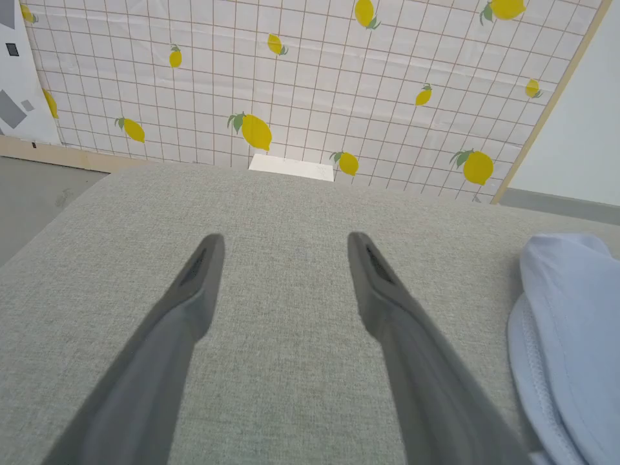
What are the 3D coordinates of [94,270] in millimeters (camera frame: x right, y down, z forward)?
(-145, 26, 200)

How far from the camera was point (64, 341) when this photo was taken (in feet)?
0.526

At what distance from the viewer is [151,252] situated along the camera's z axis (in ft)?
0.715

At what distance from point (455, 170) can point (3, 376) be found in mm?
884

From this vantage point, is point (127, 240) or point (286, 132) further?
point (286, 132)

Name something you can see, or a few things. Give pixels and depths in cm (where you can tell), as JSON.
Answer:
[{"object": "lemon-patterned grid wall panel", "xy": [312, 84], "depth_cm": 70.1}, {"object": "small white box", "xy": [292, 166]}]

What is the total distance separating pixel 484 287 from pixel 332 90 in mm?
590

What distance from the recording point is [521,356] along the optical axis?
0.200 metres

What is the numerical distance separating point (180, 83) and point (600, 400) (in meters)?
0.811

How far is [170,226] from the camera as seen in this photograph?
243 mm

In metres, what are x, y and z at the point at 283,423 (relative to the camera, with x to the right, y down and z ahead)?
(-0.013, 0.088, 0.148)

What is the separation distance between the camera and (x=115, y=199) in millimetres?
266

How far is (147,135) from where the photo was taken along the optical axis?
2.526ft

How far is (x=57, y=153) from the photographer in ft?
2.610

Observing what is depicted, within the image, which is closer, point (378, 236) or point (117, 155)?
point (378, 236)

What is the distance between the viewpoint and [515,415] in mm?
173

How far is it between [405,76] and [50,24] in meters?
0.786

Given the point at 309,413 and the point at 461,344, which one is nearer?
the point at 309,413
